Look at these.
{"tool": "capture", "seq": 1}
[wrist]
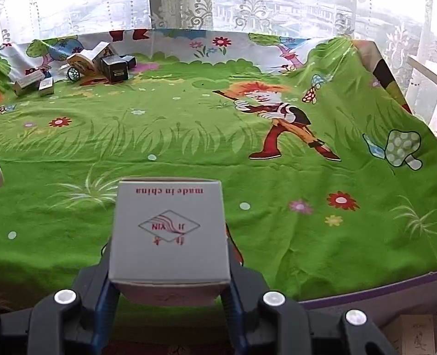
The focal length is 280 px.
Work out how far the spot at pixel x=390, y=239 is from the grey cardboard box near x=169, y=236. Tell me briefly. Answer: Somewhere around 23.8 cm.
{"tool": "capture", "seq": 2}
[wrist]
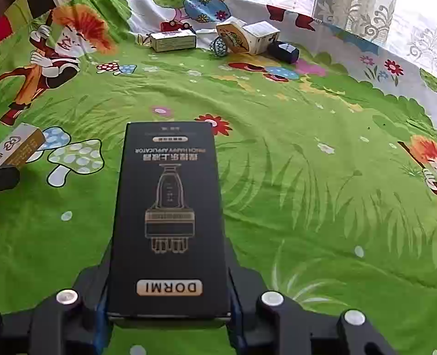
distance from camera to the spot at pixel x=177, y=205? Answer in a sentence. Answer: It's roughly 9.7 cm from the lens.
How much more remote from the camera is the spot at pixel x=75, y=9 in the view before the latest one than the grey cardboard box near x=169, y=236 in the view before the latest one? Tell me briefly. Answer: By about 49.1 cm.
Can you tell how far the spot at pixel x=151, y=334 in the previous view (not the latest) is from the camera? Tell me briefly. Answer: 19.7 cm, roughly.
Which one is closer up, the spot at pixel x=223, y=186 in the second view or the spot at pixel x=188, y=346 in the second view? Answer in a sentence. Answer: I'd say the spot at pixel x=188, y=346 in the second view.
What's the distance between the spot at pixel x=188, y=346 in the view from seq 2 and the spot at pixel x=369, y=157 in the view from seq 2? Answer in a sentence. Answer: That's roughly 27.1 cm.
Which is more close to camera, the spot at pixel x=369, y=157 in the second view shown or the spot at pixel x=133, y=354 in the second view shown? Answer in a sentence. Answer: That's the spot at pixel x=133, y=354 in the second view shown.
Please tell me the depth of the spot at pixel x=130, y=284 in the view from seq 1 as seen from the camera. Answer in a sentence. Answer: It's roughly 8.3 cm from the lens.
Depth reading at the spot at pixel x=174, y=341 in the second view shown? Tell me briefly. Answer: Roughly 14.5 cm.
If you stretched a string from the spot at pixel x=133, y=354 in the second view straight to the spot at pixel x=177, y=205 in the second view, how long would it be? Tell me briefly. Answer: Roughly 10.5 cm.
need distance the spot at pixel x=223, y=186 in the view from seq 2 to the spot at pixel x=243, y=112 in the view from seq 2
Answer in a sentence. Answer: My estimate is 12.0 cm.
